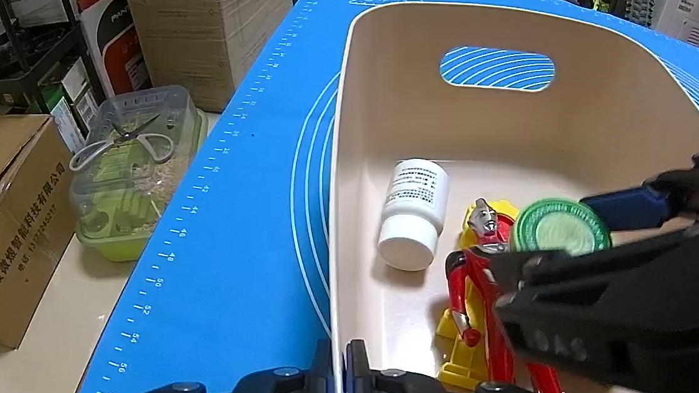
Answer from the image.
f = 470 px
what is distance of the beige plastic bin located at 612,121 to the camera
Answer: Somewhere near 27.9 centimeters.
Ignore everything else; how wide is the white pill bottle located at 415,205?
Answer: 3.6 centimeters, roughly.
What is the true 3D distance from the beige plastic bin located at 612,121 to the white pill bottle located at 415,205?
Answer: Best guess: 16.2 centimeters.
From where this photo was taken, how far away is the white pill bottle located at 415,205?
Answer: Maybe 26.2 centimeters.
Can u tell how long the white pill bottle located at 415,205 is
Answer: My estimate is 6.9 centimeters.
